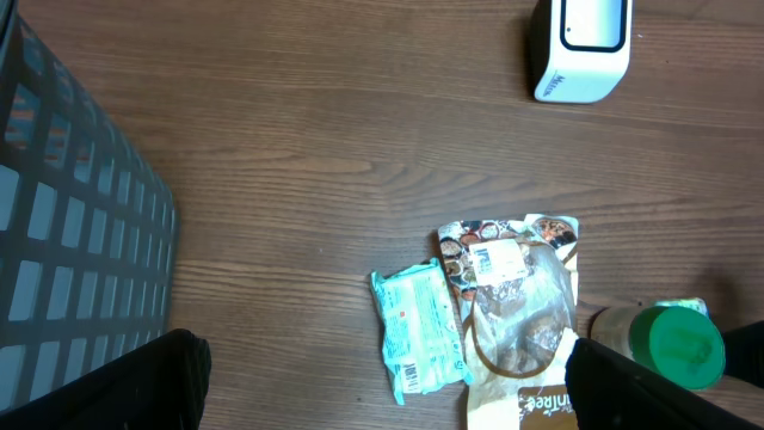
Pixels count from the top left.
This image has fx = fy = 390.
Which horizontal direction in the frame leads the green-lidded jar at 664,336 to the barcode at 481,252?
Left.

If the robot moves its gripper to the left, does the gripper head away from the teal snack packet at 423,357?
Yes.

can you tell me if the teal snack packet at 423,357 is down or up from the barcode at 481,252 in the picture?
Down.

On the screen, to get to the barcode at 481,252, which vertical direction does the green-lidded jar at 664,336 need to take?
Up.

